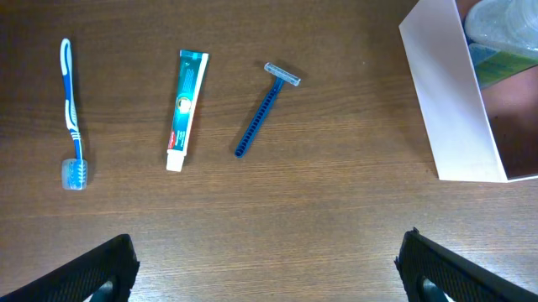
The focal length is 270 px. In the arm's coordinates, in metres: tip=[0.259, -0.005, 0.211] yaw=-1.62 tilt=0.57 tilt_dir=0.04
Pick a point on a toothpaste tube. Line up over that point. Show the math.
Toothpaste tube: pixel (193, 59)
Spot straight below the gripper: (279, 201)
Error right in the image: about -0.102 m
Error up in the image: about 0.168 m
Image right, in the arm's axes = (cos(yaw), sin(yaw)) = (cos(-1.62), sin(-1.62)) = (-0.049, -0.999)
Image up, in the arm's axes = (-sin(yaw), cos(yaw)) = (0.999, -0.049)
Move = error right * image right + error up * image up = -0.102 * (-0.049, -0.999) + 0.168 * (0.999, -0.049) = (0.173, 0.094) m
New position = tip + move = (0.259, -0.005) + (0.173, 0.094) = (0.432, 0.089) m
Length of the move = sqrt(0.173^2 + 0.094^2) = 0.197 m
Lined up before moving (within 0.02 m)? 0.197 >= 0.02, so no
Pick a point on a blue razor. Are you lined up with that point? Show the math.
Blue razor: pixel (284, 76)
Spot straight below the gripper: (279, 201)
Error right in the image: about 0.007 m
Error up in the image: about 0.144 m
Image right, in the arm's axes = (cos(yaw), sin(yaw)) = (cos(-1.62), sin(-1.62)) = (-0.049, -0.999)
Image up, in the arm's axes = (-sin(yaw), cos(yaw)) = (0.999, -0.049)
Move = error right * image right + error up * image up = 0.007 * (-0.049, -0.999) + 0.144 * (0.999, -0.049) = (0.144, -0.014) m
New position = tip + move = (0.259, -0.005) + (0.144, -0.014) = (0.403, -0.019) m
Length of the move = sqrt(0.144^2 + (-0.014)^2) = 0.145 m
Lined up (within 0.02 m)? 0.145 >= 0.02, so no
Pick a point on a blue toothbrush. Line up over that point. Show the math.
Blue toothbrush: pixel (73, 164)
Spot straight below the gripper: (279, 201)
Error right in the image: about -0.240 m
Error up in the image: about 0.041 m
Image right, in the arm's axes = (cos(yaw), sin(yaw)) = (cos(-1.62), sin(-1.62)) = (-0.049, -0.999)
Image up, in the arm's axes = (-sin(yaw), cos(yaw)) = (0.999, -0.049)
Move = error right * image right + error up * image up = -0.240 * (-0.049, -0.999) + 0.041 * (0.999, -0.049) = (0.053, 0.238) m
New position = tip + move = (0.259, -0.005) + (0.053, 0.238) = (0.312, 0.233) m
Length of the move = sqrt(0.053^2 + 0.238^2) = 0.244 m
Lined up before moving (within 0.02 m)? 0.244 >= 0.02, so no
